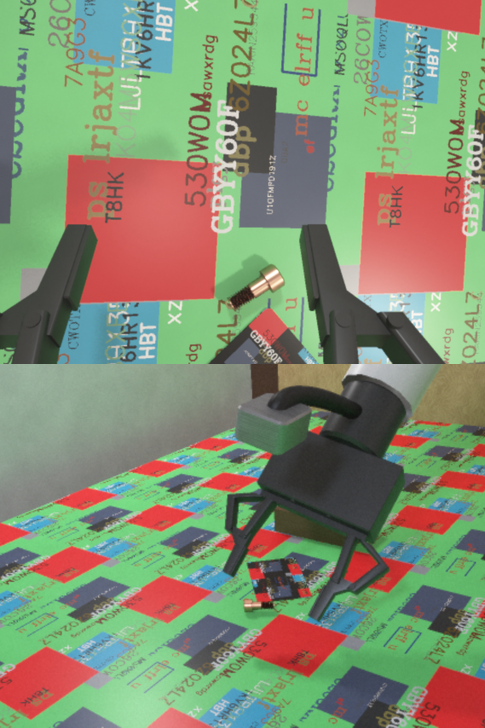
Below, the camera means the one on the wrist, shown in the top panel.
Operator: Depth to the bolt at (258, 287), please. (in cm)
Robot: The depth is 18.8 centimeters.
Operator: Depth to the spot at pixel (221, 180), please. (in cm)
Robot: The depth is 19.0 centimeters.
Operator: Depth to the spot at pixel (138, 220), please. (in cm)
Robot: The depth is 18.0 centimeters.
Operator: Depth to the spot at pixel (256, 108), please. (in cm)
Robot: The depth is 19.4 centimeters.
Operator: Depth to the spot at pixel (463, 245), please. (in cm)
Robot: The depth is 23.3 centimeters.
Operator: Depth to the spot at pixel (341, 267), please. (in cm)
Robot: The depth is 21.1 centimeters.
